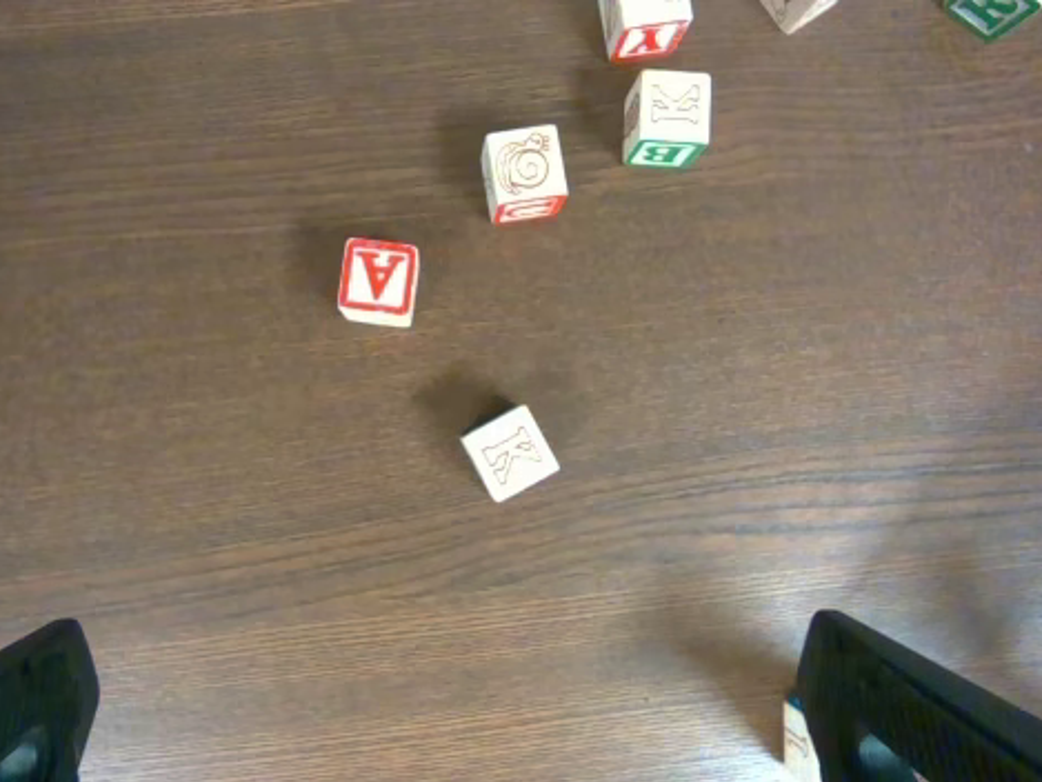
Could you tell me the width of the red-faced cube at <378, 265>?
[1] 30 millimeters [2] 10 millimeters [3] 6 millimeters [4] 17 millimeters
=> [1]
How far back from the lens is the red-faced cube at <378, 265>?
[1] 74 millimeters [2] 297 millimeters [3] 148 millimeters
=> [2]
